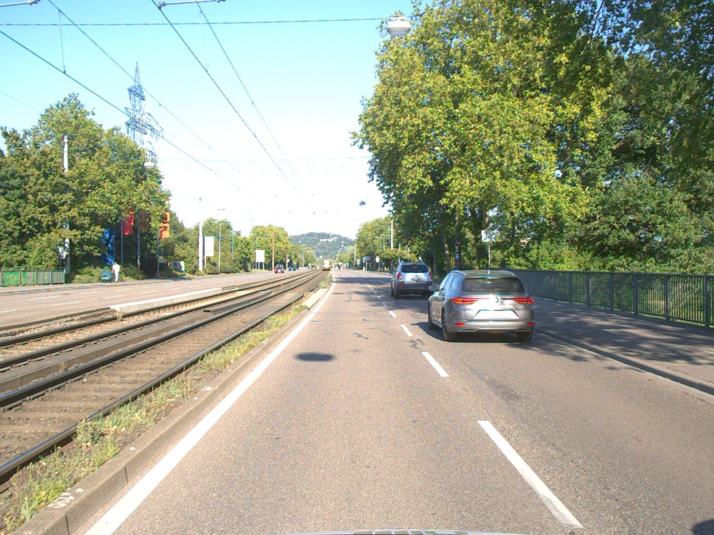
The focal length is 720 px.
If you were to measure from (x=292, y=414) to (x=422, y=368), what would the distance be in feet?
12.6

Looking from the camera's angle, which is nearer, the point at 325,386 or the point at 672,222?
the point at 325,386

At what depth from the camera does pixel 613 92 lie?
18687 mm

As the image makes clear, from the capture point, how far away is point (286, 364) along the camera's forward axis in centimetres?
1110

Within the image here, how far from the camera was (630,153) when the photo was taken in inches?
2023

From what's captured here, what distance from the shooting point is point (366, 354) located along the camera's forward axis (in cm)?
1255

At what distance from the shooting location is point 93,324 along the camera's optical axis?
20.0 m

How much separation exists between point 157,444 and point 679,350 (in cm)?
975

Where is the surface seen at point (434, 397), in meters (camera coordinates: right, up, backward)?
(0.92, -1.47, -8.54)

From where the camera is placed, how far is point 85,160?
6155 cm

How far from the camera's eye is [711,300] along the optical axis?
16.2 metres

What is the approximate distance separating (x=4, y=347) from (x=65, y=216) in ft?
149

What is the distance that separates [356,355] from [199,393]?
12.9 feet

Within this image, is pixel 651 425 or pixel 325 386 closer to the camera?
pixel 651 425

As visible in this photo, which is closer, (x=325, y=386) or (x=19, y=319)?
(x=325, y=386)

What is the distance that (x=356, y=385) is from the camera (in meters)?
9.18

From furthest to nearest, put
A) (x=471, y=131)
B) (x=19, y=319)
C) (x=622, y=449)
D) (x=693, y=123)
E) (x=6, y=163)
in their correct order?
(x=6, y=163) > (x=471, y=131) > (x=19, y=319) > (x=693, y=123) > (x=622, y=449)

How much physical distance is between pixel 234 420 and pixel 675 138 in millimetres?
16258

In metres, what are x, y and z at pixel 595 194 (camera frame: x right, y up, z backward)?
(17.12, 5.01, -51.44)

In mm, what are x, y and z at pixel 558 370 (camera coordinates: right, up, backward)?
(3031, -1477, -10775)

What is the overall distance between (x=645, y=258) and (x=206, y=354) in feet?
141

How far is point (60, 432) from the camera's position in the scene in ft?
25.2

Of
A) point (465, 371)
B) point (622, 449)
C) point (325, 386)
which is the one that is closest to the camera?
point (622, 449)
